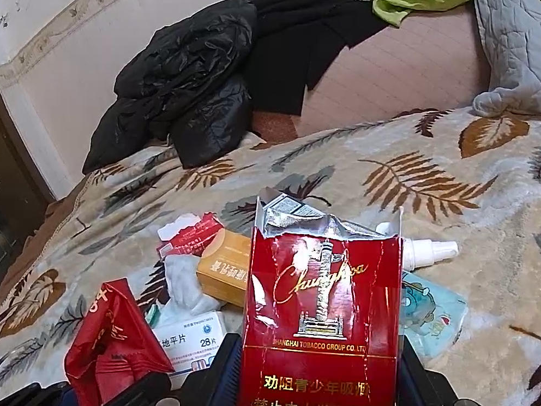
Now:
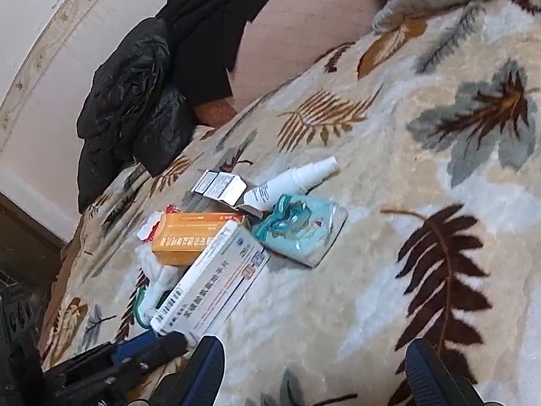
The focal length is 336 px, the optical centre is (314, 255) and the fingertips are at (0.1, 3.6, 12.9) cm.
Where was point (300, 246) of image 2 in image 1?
[424, 344]
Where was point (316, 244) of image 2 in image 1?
[444, 345]
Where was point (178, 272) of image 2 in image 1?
[216, 307]
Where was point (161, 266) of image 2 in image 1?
[200, 293]
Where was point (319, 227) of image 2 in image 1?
[446, 326]
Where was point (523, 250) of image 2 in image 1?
out of view
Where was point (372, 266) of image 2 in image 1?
[501, 387]
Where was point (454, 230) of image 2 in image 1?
out of view
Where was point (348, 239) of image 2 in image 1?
[469, 347]
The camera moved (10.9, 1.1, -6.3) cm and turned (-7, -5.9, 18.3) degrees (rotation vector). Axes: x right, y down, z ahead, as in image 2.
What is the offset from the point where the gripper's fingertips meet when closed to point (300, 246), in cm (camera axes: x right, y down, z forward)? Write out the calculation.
Match in image 1: (424, 344)
Lens distortion: small
With the camera's turn undone = (424, 344) rotated by (7, 5.9, -18.3) degrees = (478, 260)
Parallax in x = 478 - 300 = 178 px
Pixels from centre = 478 - 314 = 164 px
Depth = (focal length · move right - pixels from centre · move ahead) / parallax = (336 · 10.9 - 164 · (-6.3)) / 178 = (3662.4 - (-1033.2)) / 178 = 4695.6 / 178 = 26.4 cm
Right of the camera = (x - centre x) · depth / focal length = (300 - 314) · 26.4 / 336 = -1.1 cm
Down from the camera = (y - centre y) · depth / focal length = (246 - 255) · 26.4 / 336 = -0.7 cm
From the fingertips = (right, down, depth) - fingertips = (-1.1, -0.7, 26.4) - (0.1, 3.6, 12.9) = (-1.2, -4.3, 13.5) cm
Between the fingers? no
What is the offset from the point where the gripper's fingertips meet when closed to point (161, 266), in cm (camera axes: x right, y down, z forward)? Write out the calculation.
Match in image 1: (200, 293)
Lens distortion: too large to triangulate
Depth by eye ≈ 33.8 cm
Right of the camera ≈ -16.6 cm
Down from the camera ≈ 1.2 cm
From the fingertips = (right, down, depth) - fingertips = (-16.6, 1.2, 33.8) - (0.1, 3.6, 12.9) = (-16.7, -2.4, 20.9) cm
Between the fingers? no
